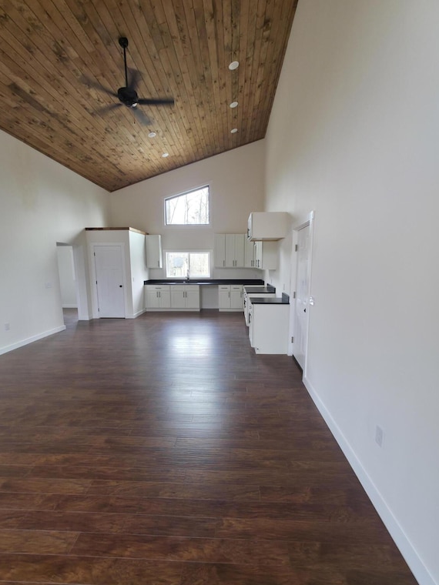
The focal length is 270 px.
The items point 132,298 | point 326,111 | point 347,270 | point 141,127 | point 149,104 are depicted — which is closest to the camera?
point 347,270

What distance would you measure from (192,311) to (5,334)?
4.47m

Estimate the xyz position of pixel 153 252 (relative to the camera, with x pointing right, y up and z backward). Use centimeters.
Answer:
(-197, 117, -819)

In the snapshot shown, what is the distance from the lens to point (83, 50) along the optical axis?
11.4ft

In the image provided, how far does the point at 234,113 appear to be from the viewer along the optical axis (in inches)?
236

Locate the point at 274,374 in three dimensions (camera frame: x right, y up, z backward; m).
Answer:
(0.74, -1.11, -3.60)

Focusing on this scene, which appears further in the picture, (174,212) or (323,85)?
(174,212)

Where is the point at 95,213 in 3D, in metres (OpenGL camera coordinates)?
(-3.42, 2.16, -7.61)

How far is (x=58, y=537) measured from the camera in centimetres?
145

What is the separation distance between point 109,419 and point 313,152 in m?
3.54

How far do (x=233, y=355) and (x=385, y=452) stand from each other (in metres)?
2.88

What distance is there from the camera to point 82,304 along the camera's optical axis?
281 inches

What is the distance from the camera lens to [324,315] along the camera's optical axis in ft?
8.67

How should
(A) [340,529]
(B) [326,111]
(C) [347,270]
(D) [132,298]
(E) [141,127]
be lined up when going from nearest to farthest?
(A) [340,529]
(C) [347,270]
(B) [326,111]
(E) [141,127]
(D) [132,298]

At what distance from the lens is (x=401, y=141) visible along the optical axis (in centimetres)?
147

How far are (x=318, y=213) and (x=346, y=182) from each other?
0.70 m

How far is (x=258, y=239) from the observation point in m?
5.24

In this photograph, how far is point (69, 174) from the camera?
21.1 ft

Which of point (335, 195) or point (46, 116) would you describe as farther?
point (46, 116)

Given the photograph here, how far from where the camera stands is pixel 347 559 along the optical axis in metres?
1.33

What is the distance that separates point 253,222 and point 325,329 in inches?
109

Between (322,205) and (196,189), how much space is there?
20.6ft
